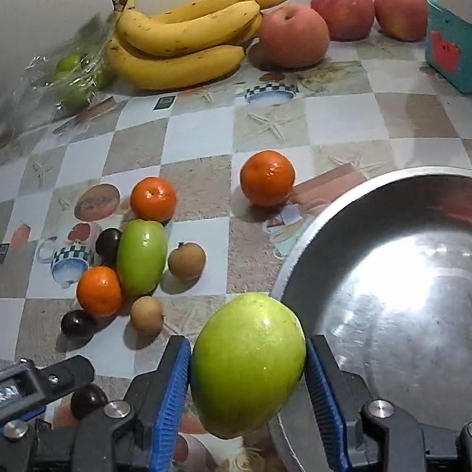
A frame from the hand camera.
**Moving the large green fruit at pixel x=248, y=364 so it sits at the steel bowl at pixel x=469, y=320: farther from the camera, or closer to the camera?**
Farther.

**Is the large green fruit at pixel x=248, y=364 narrow enough to go between the gripper's fingers at their full opening of 3 in?**
Yep.

**Keeping the large green fruit at pixel x=248, y=364 where it is, which way must the steel bowl at pixel x=469, y=320 be moved to reach it, right or left?**
Left.

